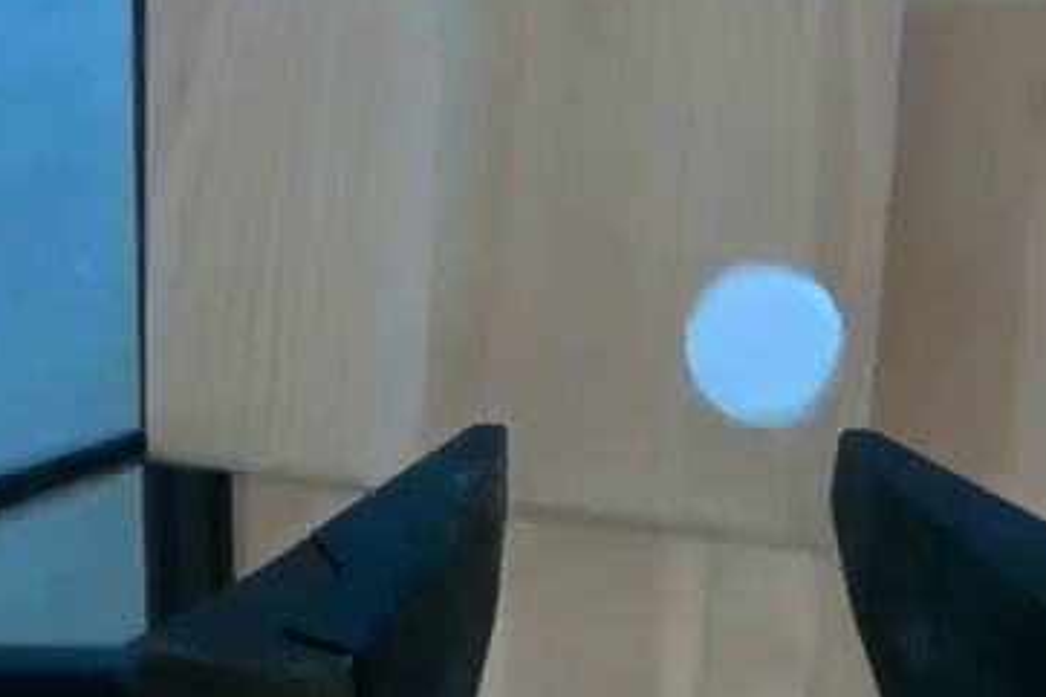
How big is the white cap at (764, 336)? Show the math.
Physical span ≈ 2.7 cm
Edges: (764, 264), (764, 426)
Span in pixels = 426 − 264 = 162 px
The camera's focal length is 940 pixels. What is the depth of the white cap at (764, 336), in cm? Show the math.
Depth = focal length × physical span ÷ span in pixels = 940 × 2.7 ÷ 162 = 15.7 cm
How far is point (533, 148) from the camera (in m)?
0.239
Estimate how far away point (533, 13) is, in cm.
23.6
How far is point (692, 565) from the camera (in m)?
0.289
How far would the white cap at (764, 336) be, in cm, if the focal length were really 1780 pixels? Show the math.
Depth = focal length × physical span ÷ span in pixels = 1780 × 2.7 ÷ 162 = 29.7 cm
